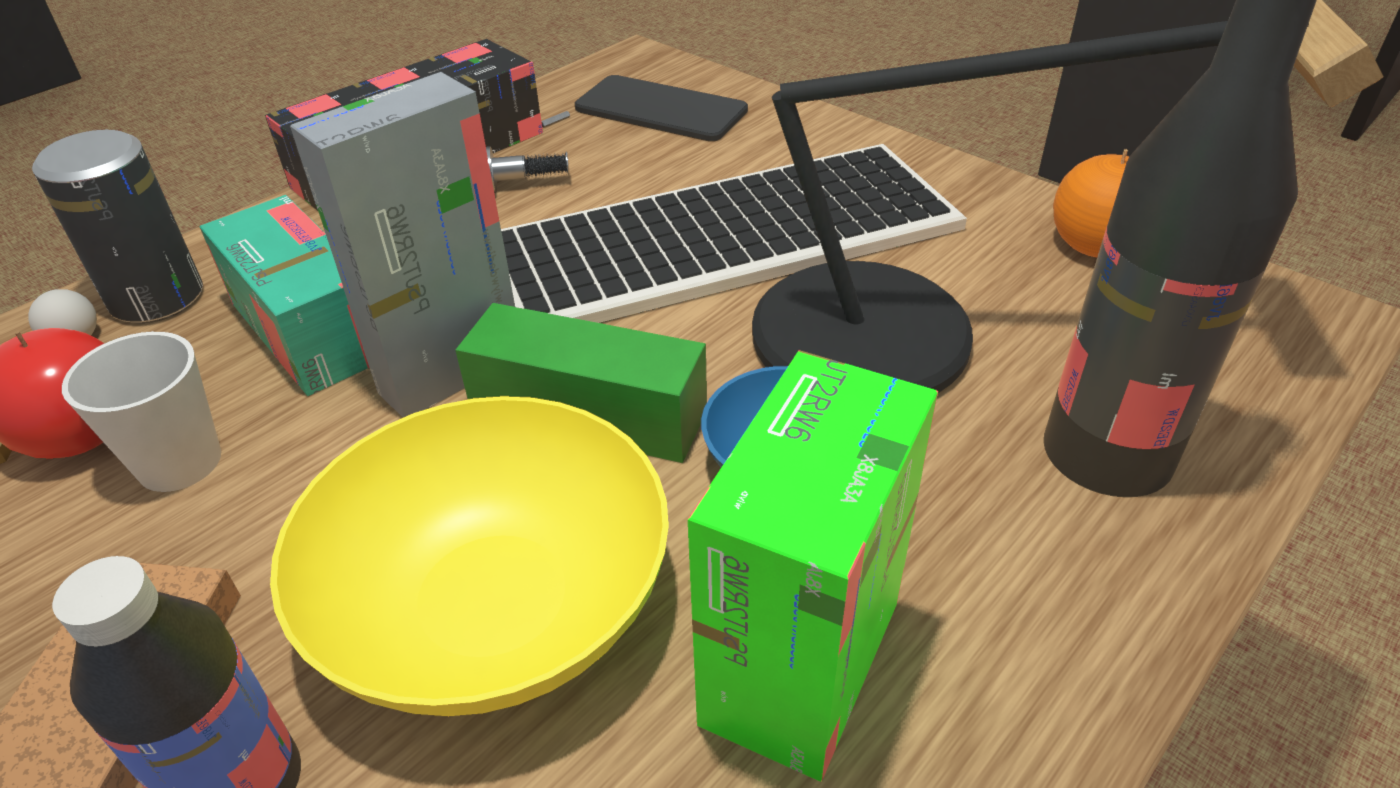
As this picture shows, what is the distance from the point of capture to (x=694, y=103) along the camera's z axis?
3.039 feet

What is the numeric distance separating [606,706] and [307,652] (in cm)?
13.9

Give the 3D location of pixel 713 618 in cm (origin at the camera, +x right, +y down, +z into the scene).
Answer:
(0.5, 9.1, 39.6)

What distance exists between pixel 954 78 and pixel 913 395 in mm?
223

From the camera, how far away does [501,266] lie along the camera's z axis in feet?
2.015

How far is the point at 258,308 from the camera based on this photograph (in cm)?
63.4

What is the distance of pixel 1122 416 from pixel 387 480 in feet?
1.321

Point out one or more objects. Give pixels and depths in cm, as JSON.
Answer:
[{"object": "bowl", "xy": [470, 555], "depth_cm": 53.7}, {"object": "box", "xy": [288, 290], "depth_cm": 61.4}]

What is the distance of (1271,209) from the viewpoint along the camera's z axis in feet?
1.438

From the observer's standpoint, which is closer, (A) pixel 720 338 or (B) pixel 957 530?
(B) pixel 957 530

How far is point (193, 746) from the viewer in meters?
0.380

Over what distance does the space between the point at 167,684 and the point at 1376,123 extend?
8.345 feet

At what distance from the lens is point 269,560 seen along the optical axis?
1.779 feet

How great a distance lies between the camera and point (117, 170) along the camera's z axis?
0.634 meters

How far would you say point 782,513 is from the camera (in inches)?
14.25

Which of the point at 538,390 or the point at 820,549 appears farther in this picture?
the point at 538,390

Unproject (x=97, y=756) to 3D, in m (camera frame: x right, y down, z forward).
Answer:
(-0.267, 0.161, 0.433)

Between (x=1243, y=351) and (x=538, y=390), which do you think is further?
(x=1243, y=351)
